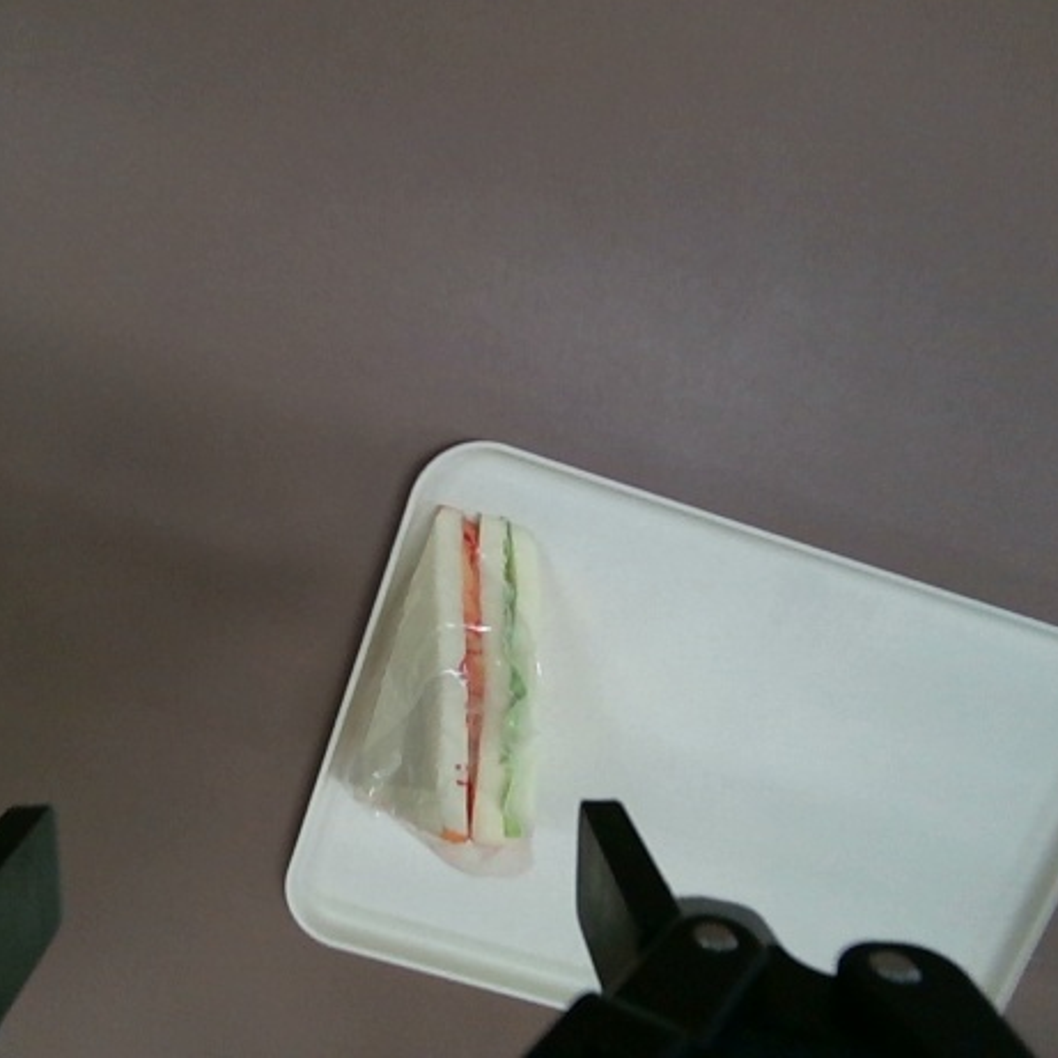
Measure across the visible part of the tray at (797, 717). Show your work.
Actual size ~ 38.2 cm
Edges: (351, 674), (1054, 906)
Size in pixels = sqrt((1054 - 351)**2 + (906 - 674)**2) = 740 px
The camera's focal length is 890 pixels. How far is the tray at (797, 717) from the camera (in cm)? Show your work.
Distance from the camera = focal length * actual size / size in pixels = 890 * 38.2 / 740 = 45.9 cm
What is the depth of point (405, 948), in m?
0.458
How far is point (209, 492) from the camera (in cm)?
41.4
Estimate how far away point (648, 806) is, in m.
0.446
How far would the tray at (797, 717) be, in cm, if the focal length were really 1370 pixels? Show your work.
Distance from the camera = focal length * actual size / size in pixels = 1370 * 38.2 / 740 = 70.7 cm
